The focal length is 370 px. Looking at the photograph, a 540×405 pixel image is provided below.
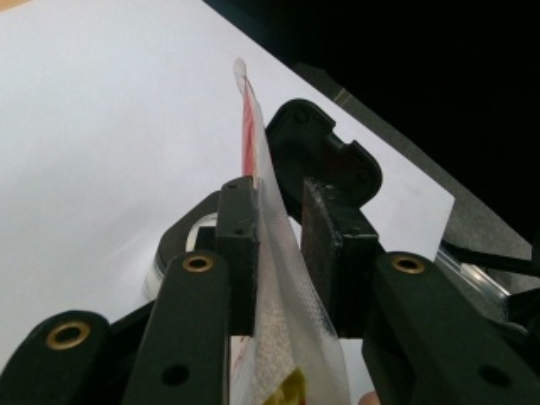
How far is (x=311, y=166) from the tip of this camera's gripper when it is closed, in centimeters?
11.3

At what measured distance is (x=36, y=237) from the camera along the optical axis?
0.259 meters

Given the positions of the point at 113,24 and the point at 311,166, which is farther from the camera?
the point at 113,24

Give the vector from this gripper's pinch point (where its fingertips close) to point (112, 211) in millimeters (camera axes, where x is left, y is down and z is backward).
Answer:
(131, 6, -180)

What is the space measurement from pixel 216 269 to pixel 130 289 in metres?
0.226

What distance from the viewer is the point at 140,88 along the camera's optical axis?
14.24 inches

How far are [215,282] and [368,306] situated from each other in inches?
1.39

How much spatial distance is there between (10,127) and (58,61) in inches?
3.45

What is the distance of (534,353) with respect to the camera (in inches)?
2.62

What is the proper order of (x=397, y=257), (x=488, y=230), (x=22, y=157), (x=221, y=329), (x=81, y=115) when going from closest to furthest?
(x=221, y=329), (x=397, y=257), (x=22, y=157), (x=81, y=115), (x=488, y=230)

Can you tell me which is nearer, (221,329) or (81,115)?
(221,329)

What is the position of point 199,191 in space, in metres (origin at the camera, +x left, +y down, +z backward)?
(0.065, -0.010, -0.335)

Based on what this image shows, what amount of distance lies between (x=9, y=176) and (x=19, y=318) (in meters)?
0.111

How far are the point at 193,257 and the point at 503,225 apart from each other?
6.007ft

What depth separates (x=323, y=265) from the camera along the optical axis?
88 millimetres

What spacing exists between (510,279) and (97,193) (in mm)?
1602

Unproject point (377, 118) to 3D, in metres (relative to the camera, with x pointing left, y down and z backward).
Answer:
(-0.385, -0.303, -1.359)

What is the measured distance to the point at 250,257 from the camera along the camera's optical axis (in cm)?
8.0

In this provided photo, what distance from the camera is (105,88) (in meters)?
0.344

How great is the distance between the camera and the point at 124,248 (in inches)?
11.12

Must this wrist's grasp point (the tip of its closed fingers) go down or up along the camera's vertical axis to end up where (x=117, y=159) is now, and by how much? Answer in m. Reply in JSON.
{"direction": "up", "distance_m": 0.040}

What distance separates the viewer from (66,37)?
35.3 centimetres

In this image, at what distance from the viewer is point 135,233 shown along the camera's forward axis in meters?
0.292

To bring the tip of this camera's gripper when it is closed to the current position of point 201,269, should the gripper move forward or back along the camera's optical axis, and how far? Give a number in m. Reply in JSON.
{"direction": "back", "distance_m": 0.039}

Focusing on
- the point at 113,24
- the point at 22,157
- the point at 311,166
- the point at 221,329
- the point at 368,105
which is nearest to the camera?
the point at 221,329

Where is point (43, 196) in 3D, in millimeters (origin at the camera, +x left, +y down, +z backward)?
(178, -5, -274)

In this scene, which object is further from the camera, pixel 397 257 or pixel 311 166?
pixel 311 166
